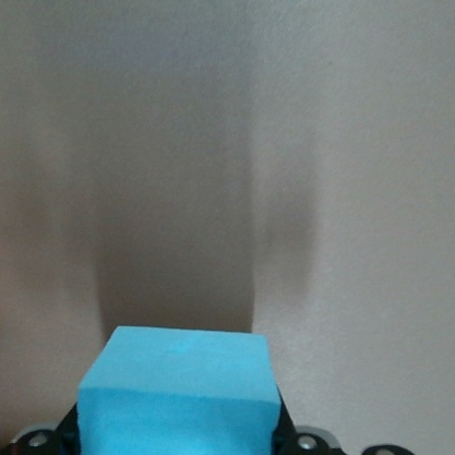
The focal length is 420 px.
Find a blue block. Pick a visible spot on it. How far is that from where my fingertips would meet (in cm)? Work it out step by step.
Where the fingertips would meet: pixel (184, 416), depth ~ 16.4 cm
Blue block: pixel (179, 405), depth ~ 11.9 cm
Forward = object depth - fingertip depth = 11.9 - 16.4 = -4.5 cm
Right of the fingertips ~ 0.2 cm
Down from the fingertips ~ -2.0 cm
Straight-line distance = sqrt(forward**2 + right**2 + down**2) = sqrt((-4.5)**2 + 0.2**2 + (-2.0)**2) = 4.9 cm
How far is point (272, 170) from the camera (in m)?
0.183
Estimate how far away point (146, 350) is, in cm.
14.7
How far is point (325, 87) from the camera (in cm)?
17.6
